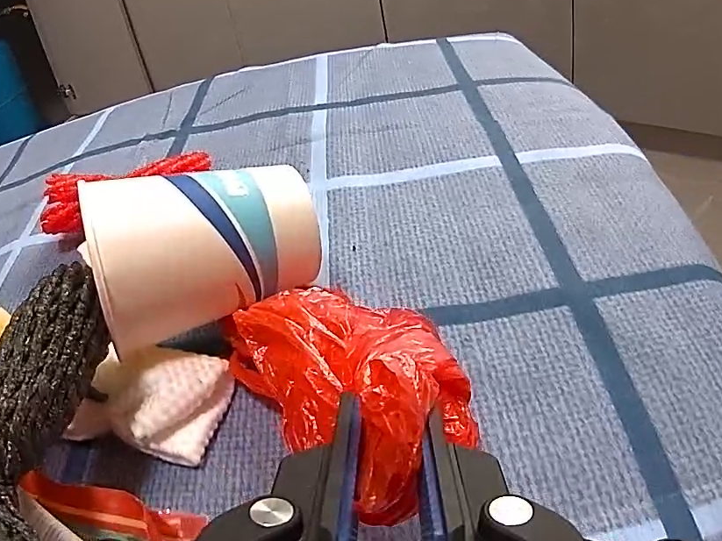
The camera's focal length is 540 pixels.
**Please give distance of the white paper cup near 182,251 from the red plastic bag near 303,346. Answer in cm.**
5.5 centimetres

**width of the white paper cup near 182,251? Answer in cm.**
4.8 centimetres

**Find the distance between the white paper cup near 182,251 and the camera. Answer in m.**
0.164 metres

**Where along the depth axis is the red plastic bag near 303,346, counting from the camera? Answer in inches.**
5.6 inches

